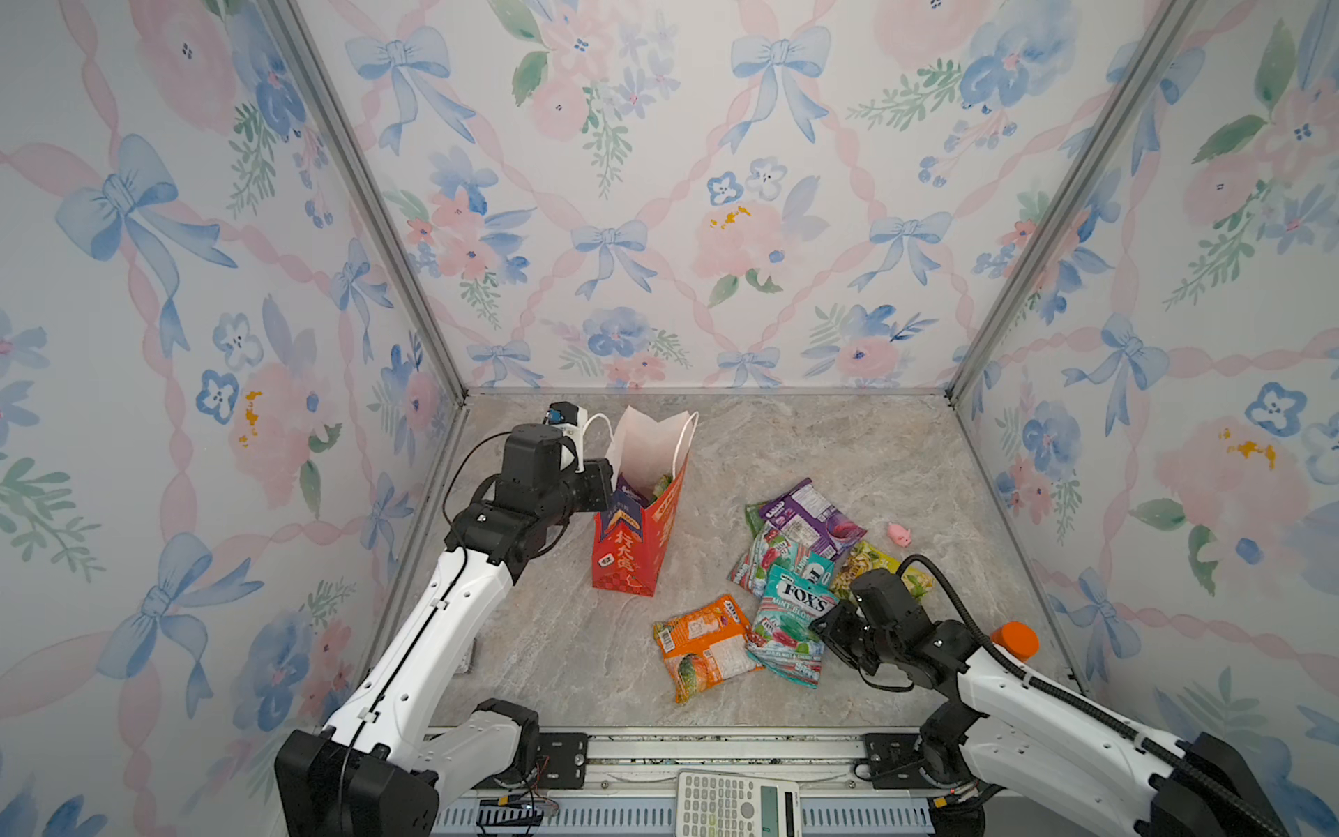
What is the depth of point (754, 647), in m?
0.83
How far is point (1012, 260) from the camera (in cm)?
100.3
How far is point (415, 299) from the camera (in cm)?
103.6
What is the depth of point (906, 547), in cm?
96.9
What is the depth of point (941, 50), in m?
0.76
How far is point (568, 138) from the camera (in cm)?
84.8
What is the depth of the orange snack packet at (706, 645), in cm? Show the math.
True size ≈ 12.0 cm
Opposite edges: (693, 608), (720, 682)
Size in pixels = √((720 - 693)² + (682 - 608)²) = 79 px
Focal length ≈ 520 px
Depth = focal length · true size / size in pixels = 520 · 12.0 / 79 = 79.0 cm
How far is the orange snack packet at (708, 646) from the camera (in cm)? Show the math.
True size ≈ 16.0 cm
Opposite edges: (662, 663), (754, 630)
Size in pixels = √((754 - 662)² + (663 - 630)²) = 98 px
Depth = focal length · true size / size in pixels = 520 · 16.0 / 98 = 84.9 cm
